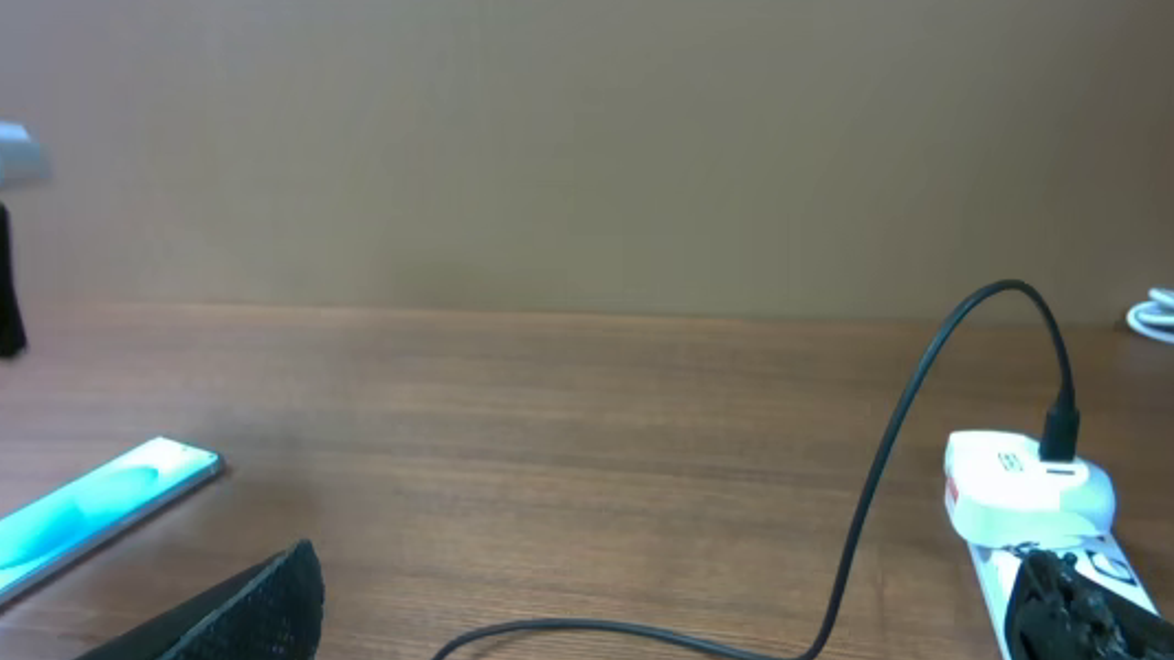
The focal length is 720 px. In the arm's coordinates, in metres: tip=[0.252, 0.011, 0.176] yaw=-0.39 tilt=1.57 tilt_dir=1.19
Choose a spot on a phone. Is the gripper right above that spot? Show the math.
Phone: at (29, 544)
Spot straight below the gripper: below the picture
Gap right in the picture ≈ -0.344 m
Gap up in the picture ≈ 0.216 m
Picture right, in the arm's axes = (cos(yaw), sin(yaw)) = (cos(-0.39), sin(-0.39)) = (0.925, -0.380)
Picture up, in the arm's axes = (-sin(yaw), cos(yaw)) = (0.380, 0.925)
Move = gap right × picture right + gap up × picture up = -0.344 × (0.925, -0.380) + 0.216 × (0.380, 0.925) = (-0.236, 0.331) m
Target = tip + move = (0.252, 0.011) + (-0.236, 0.331) = (0.016, 0.342) m
Distance to move = √((-0.236)² + 0.331²) = 0.407 m
Lined up (within 0.02 m)? 0.407 ≥ 0.02, so no
